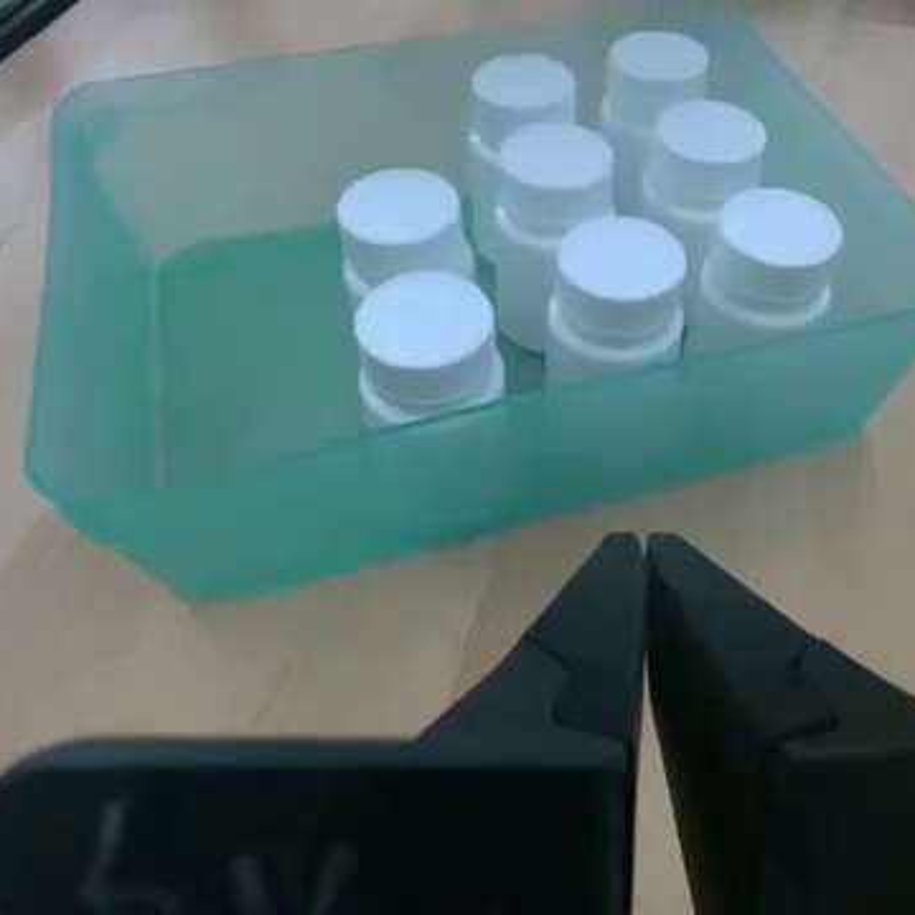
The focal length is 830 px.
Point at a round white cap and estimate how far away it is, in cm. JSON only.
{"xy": [423, 321], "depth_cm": 21.4}
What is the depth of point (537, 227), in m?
0.256
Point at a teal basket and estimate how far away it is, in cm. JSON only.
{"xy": [232, 354], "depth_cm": 30.0}
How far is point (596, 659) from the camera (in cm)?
7.4
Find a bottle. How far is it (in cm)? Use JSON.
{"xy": [761, 301], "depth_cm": 24.1}
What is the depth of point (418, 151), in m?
0.339
